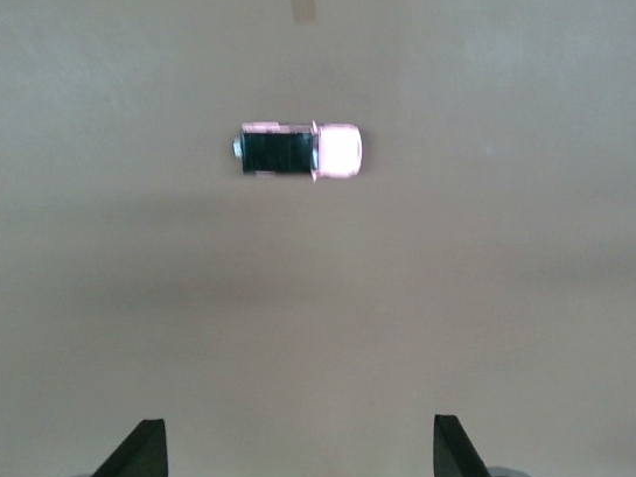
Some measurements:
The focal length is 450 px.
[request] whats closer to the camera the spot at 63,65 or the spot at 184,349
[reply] spot at 63,65
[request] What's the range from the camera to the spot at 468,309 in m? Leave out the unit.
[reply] 0.540
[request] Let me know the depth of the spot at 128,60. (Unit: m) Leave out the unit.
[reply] 0.484
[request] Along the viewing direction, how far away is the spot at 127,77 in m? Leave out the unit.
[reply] 0.489
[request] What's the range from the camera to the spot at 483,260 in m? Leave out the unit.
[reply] 0.522
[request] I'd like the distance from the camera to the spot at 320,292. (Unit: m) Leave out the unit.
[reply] 0.545
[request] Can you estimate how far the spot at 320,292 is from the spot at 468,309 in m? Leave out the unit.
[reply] 0.181
